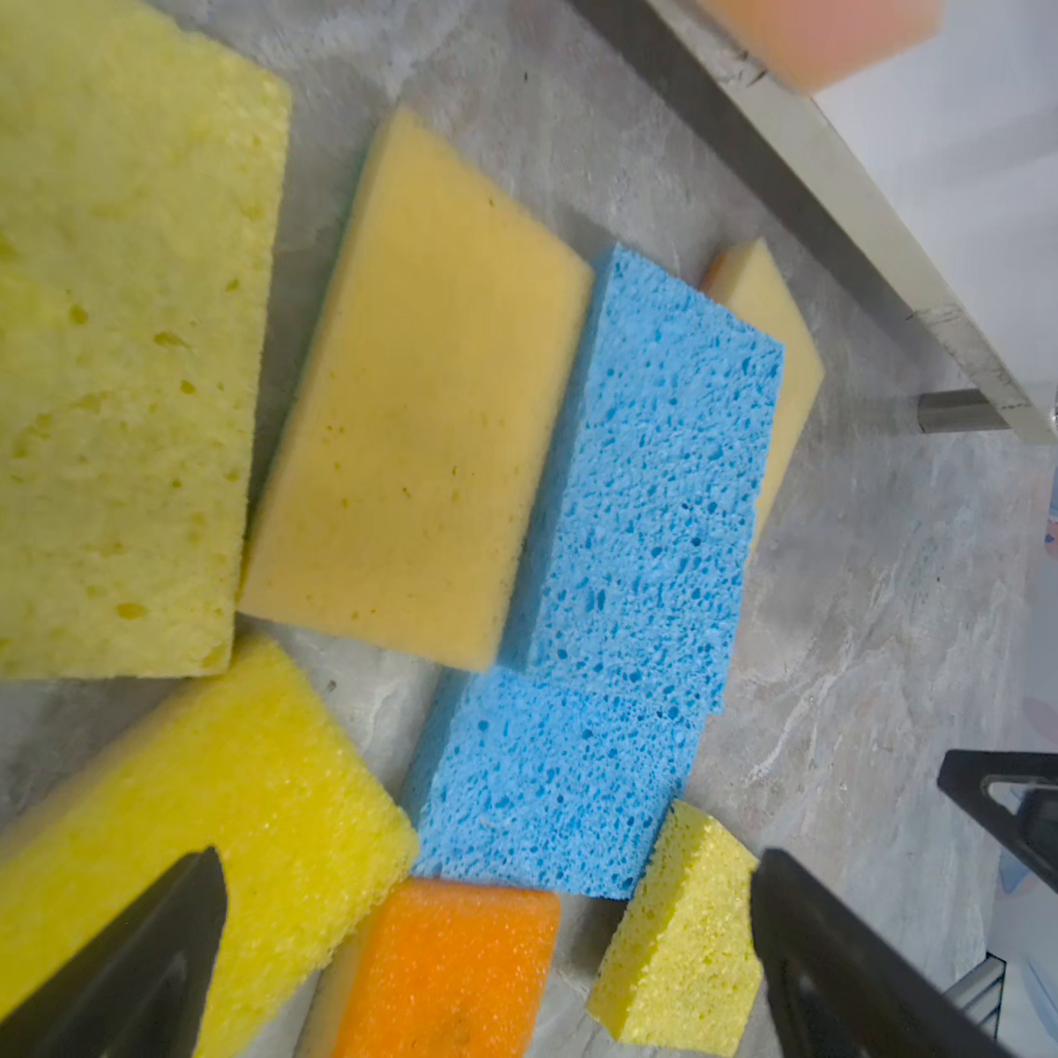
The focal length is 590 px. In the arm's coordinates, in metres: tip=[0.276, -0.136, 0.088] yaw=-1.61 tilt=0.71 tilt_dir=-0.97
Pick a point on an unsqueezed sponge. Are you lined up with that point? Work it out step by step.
Unsqueezed sponge: pixel (548, 773)
Spot straight below the gripper: (339, 758)
Offset right in the picture ~ 0.074 m
Offset up in the picture ~ -0.025 m
Picture right, in the arm's axes = (cos(yaw), sin(yaw)) = (cos(-1.61), sin(-1.61)) = (-0.039, -0.999)
Picture up, in the arm's axes = (-sin(yaw), cos(yaw)) = (0.999, -0.039)
Move = offset right * picture right + offset up * picture up = 0.074 * (-0.039, -0.999) + (-0.025) * (0.999, -0.039) = (-0.028, -0.073) m
Goal = tip + move = (0.276, -0.136) + (-0.028, -0.073) = (0.248, -0.209) m
Distance to move = sqrt((-0.028)**2 + (-0.073)**2) = 0.078 m
Lined up (within 0.02 m)? 0.078 >= 0.02, so no
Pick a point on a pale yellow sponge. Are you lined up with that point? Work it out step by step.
Pale yellow sponge: pixel (390, 523)
Spot straight below the gripper: (339, 758)
Offset right in the picture ~ 0.013 m
Offset up in the picture ~ 0.053 m
Picture right, in the arm's axes = (cos(yaw), sin(yaw)) = (cos(-1.61), sin(-1.61)) = (-0.039, -0.999)
Picture up, in the arm's axes = (-sin(yaw), cos(yaw)) = (0.999, -0.039)
Move = offset right * picture right + offset up * picture up = 0.013 * (-0.039, -0.999) + 0.053 * (0.999, -0.039) = (0.052, -0.015) m
Goal = tip + move = (0.276, -0.136) + (0.052, -0.015) = (0.328, -0.151) m
Distance to move = sqrt(0.052**2 + (-0.015)**2) = 0.054 m
Lined up (within 0.02 m)? 0.054 >= 0.02, so no
